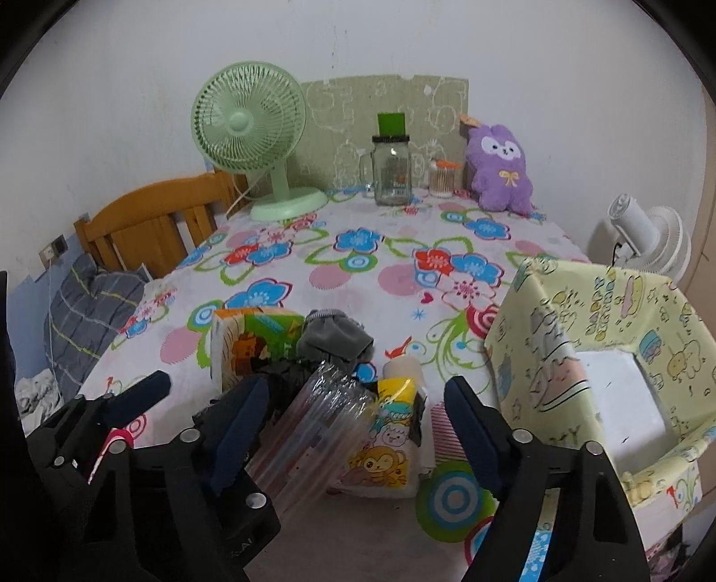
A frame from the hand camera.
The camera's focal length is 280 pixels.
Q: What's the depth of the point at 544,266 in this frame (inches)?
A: 5.9in.
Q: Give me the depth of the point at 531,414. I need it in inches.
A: 4.6in.
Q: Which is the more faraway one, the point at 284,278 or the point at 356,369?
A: The point at 284,278.
